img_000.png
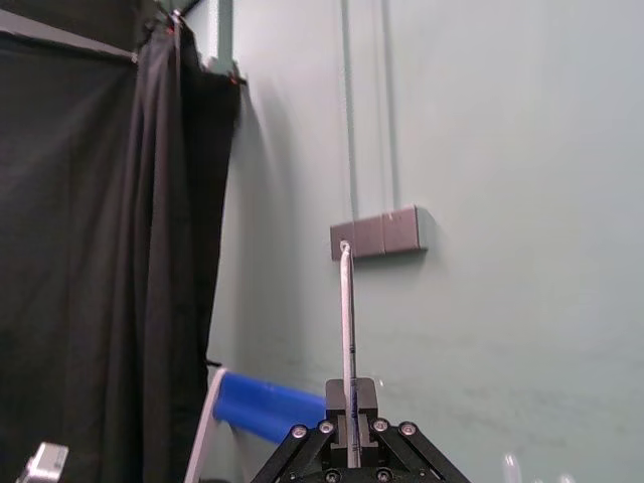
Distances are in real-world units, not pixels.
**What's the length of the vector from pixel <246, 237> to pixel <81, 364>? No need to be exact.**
62 cm

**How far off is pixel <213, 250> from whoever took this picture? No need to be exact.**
135 cm

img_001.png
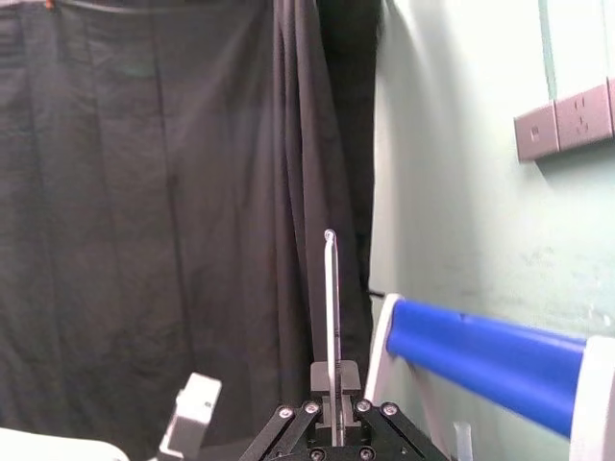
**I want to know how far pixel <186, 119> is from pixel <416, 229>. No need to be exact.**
78 cm

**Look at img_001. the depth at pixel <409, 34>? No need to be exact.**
111 cm

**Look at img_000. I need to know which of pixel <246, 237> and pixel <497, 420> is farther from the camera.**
pixel <246, 237>

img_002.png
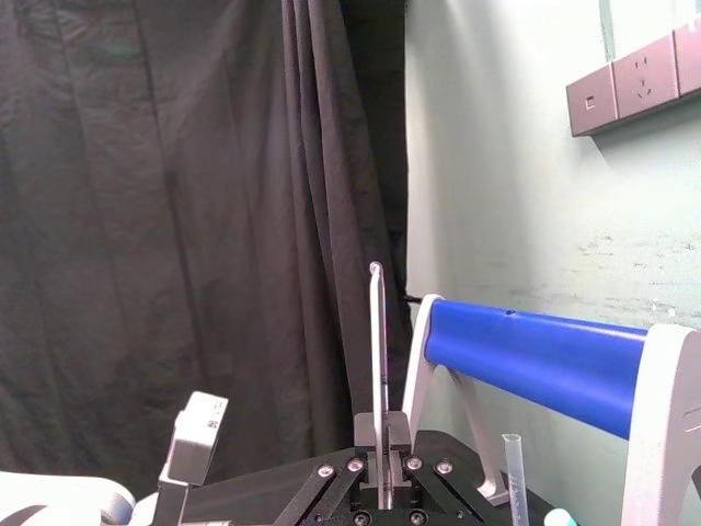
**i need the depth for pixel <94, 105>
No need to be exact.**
109 cm

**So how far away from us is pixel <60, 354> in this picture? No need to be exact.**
109 cm

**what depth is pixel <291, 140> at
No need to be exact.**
105 cm

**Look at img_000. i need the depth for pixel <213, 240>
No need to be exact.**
136 cm

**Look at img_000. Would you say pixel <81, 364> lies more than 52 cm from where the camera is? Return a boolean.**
true

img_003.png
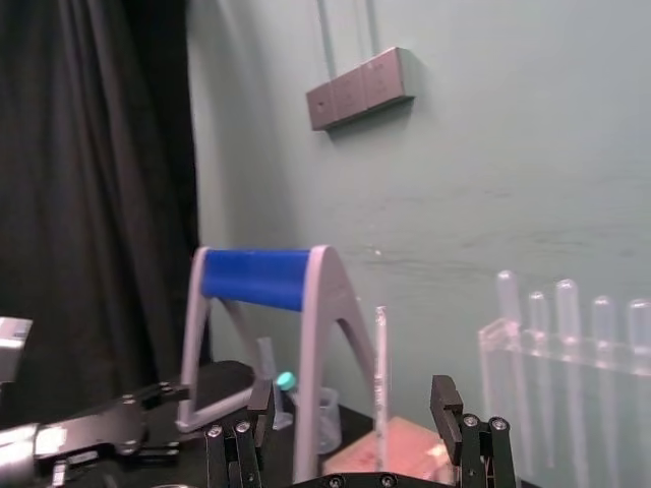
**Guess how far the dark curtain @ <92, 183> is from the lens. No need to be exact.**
102 cm

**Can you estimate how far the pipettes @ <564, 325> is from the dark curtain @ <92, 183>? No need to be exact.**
109 cm

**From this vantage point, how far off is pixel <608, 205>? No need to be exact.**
54 cm

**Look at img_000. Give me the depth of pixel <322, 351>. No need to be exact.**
106 cm

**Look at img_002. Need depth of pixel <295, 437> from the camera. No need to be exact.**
113 cm

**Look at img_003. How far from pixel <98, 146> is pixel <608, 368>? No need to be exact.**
111 cm

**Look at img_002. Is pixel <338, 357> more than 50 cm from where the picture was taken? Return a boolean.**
true

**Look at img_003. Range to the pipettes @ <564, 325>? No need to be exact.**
32 cm

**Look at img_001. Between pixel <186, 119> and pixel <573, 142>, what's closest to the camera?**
pixel <573, 142>

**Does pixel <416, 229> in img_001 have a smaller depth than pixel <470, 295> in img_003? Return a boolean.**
false

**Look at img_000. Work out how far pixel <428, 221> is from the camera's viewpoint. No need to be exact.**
83 cm

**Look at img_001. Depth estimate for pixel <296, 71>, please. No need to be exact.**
102 cm

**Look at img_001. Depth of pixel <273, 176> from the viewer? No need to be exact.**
113 cm

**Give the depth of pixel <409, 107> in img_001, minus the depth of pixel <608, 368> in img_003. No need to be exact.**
84 cm

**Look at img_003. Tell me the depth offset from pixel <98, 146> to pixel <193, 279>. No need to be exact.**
-37 cm

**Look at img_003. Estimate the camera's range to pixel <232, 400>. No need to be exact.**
67 cm

